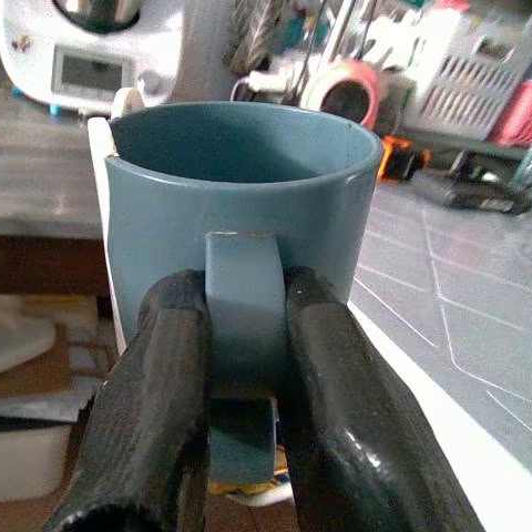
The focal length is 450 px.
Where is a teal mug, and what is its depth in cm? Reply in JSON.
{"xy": [238, 191], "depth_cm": 8.5}
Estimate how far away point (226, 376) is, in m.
0.076
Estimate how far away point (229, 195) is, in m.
0.085
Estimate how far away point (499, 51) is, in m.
0.773
